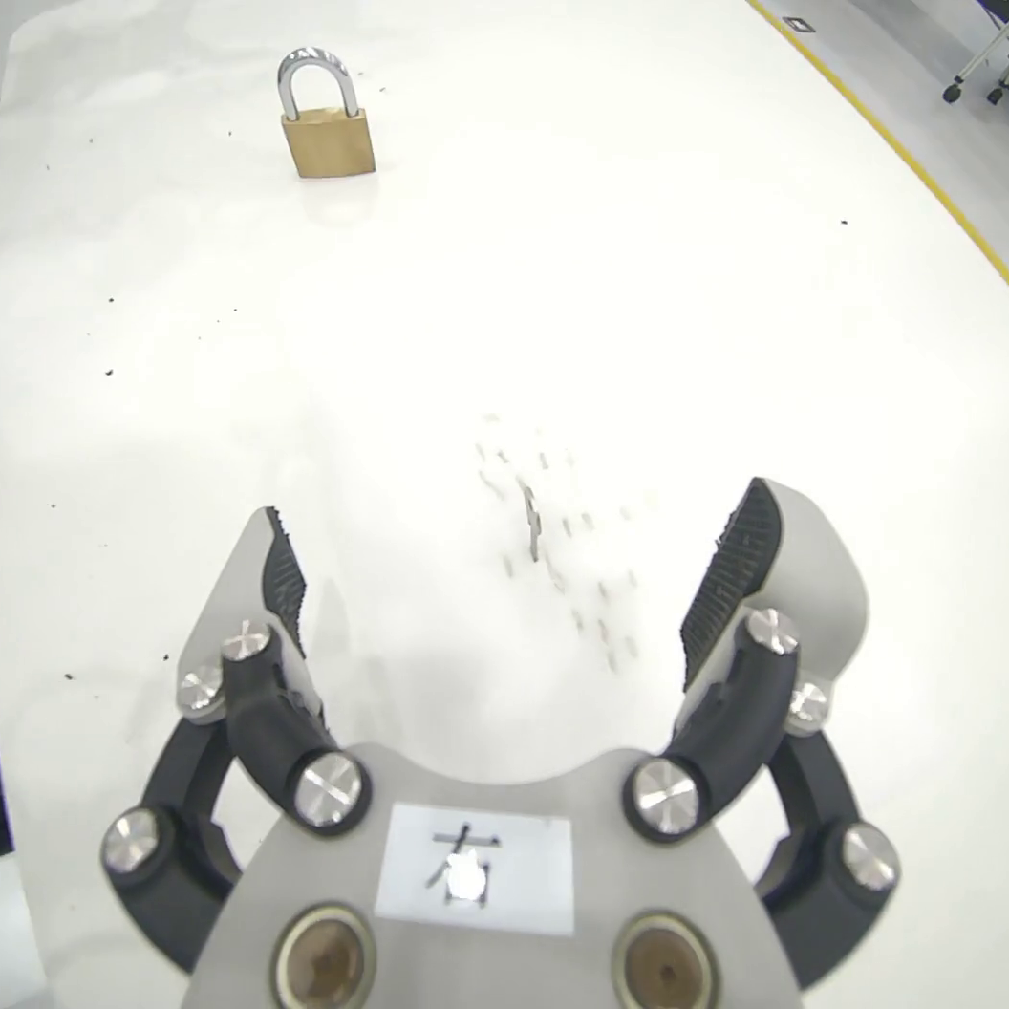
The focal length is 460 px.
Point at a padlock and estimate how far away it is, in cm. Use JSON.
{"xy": [328, 133], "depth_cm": 24.1}
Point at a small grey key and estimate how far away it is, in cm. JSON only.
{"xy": [535, 532], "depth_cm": 19.1}
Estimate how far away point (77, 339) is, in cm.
22.0
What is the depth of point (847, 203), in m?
0.27
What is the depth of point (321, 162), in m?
0.25
